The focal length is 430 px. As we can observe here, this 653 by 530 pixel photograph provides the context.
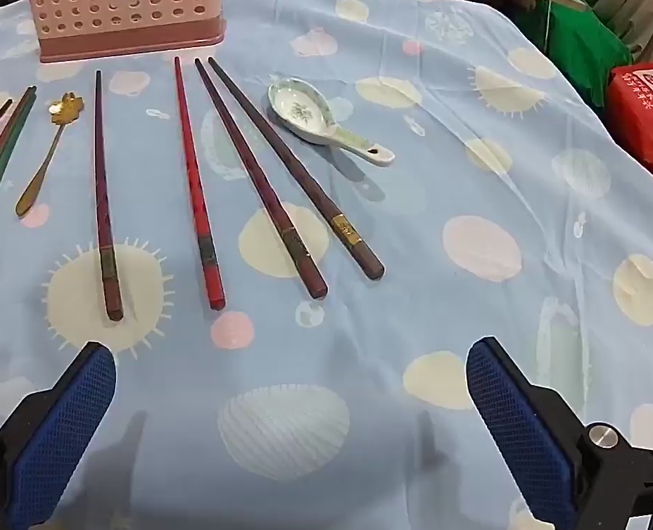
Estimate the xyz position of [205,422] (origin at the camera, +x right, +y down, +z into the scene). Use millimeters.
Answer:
(-47, 64, 161)

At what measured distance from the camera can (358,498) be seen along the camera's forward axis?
0.15 metres

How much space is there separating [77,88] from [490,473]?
374mm

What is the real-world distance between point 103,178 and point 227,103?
105 mm

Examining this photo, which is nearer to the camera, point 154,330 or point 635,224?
point 154,330

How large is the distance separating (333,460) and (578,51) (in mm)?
933

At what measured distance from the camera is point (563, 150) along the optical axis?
0.28 metres

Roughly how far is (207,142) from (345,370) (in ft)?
0.55

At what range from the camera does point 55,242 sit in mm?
201

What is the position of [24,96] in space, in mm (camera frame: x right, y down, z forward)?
(-247, -134, 275)

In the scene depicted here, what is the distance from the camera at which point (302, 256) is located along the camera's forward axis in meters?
0.21

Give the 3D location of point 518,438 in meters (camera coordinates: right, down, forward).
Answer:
(0.045, 0.041, 0.090)

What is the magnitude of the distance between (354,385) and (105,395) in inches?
3.99

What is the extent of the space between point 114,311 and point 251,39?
282 millimetres

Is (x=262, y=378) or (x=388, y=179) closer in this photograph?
(x=262, y=378)

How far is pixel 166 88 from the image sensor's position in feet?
0.95

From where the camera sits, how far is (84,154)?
0.24m

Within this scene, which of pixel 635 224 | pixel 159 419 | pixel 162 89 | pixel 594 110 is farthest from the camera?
pixel 594 110

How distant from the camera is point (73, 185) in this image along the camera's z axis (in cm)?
22.7

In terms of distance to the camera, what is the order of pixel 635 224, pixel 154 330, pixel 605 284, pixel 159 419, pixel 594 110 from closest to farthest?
1. pixel 159 419
2. pixel 154 330
3. pixel 605 284
4. pixel 635 224
5. pixel 594 110

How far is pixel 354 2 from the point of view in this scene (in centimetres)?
38.4

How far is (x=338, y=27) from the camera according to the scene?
0.36 meters
